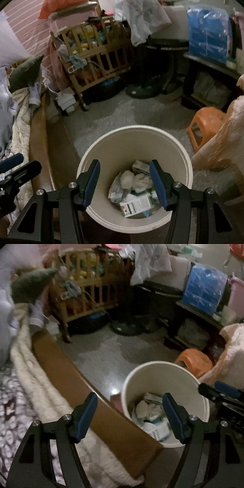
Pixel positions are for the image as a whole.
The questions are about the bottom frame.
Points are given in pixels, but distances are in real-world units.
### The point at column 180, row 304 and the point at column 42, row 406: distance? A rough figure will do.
94 cm.

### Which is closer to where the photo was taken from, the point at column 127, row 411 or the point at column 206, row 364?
The point at column 127, row 411.

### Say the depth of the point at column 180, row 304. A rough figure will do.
70 cm.

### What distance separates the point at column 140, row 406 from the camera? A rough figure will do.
40 cm.

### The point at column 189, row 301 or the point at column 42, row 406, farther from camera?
The point at column 189, row 301.

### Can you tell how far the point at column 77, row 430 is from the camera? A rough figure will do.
7 cm.

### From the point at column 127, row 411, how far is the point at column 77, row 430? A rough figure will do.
19 cm.

